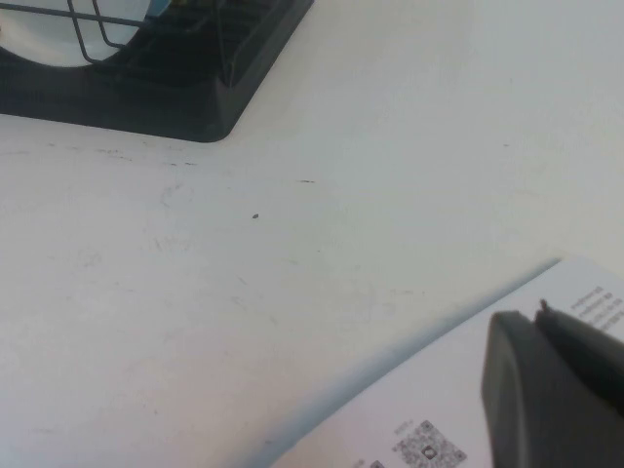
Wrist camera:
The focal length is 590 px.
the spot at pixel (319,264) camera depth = 31.5 centimeters.
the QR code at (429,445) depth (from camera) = 22.1 centimeters.
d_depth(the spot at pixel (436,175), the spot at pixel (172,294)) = 8.2 centimeters.
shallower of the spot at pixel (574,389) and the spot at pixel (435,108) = The spot at pixel (574,389).
